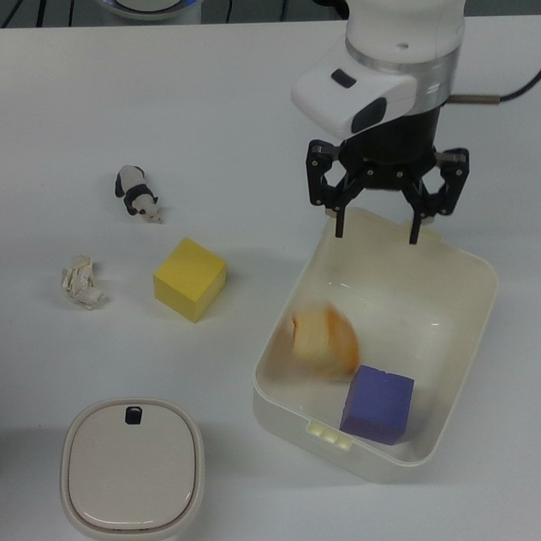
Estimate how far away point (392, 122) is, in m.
0.607
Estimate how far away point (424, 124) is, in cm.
61.5
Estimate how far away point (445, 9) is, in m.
0.532
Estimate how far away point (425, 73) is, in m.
0.565
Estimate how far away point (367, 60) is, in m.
0.571
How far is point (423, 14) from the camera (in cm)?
53.1
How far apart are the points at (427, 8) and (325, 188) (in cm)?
22.2
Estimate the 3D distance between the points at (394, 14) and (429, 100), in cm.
8.0
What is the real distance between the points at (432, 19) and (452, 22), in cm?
2.0
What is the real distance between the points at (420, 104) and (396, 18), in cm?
7.5
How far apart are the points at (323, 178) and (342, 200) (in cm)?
3.2
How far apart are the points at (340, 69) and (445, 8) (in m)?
0.085
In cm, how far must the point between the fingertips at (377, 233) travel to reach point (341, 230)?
3.7
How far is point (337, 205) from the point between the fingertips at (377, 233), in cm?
6.1
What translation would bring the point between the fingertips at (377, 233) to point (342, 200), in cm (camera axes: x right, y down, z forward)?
-4.1, -2.7, -4.0
